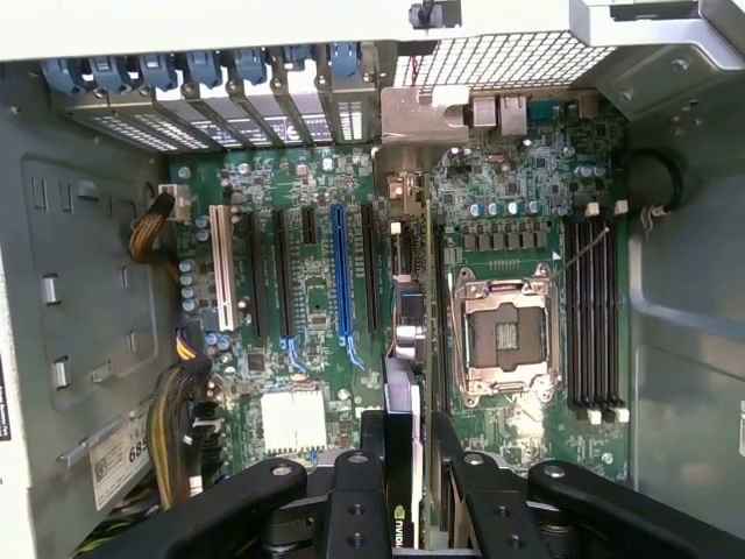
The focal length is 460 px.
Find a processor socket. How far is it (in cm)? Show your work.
Position in the image: (505, 319)
Edges: (503, 280), (509, 392)
Span in pixels = √((509 - 503)² + (392 - 280)²) = 112 px
Physical span ≈ 8.1 cm
Distance from the camera = focal length × physical span / span in pixels = 460 × 8.1 / 112 = 33.3 cm
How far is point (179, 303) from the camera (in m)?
0.328
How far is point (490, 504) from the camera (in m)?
0.091
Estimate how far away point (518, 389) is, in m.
0.333
